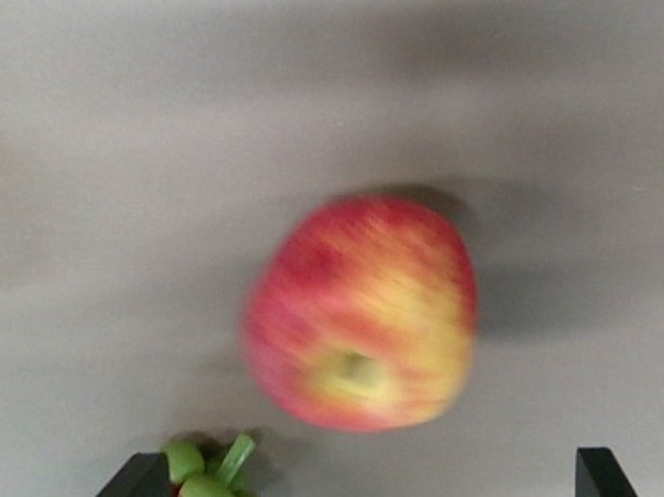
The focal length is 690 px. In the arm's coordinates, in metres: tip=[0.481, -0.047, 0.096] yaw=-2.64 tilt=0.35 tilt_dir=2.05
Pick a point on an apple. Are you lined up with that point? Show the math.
Apple: pixel (361, 313)
Where the gripper would land: (385, 372)
Error right in the image ≈ -0.006 m
Error up in the image ≈ 0.018 m
Image right, in the arm's axes = (cos(yaw), sin(yaw)) = (cos(-2.64), sin(-2.64)) = (-0.877, -0.481)
Image up, in the arm's axes = (-sin(yaw), cos(yaw)) = (0.481, -0.877)
Move = error right × image right + error up × image up = -0.006 × (-0.877, -0.481) + 0.018 × (0.481, -0.877) = (0.014, -0.013) m
New position = tip + move = (0.481, -0.047) + (0.014, -0.013) = (0.495, -0.060) m
Length of the move = √(0.014² + (-0.013)²) = 0.019 m
Lined up (within 0.02 m)? 0.019 < 0.02, so yes
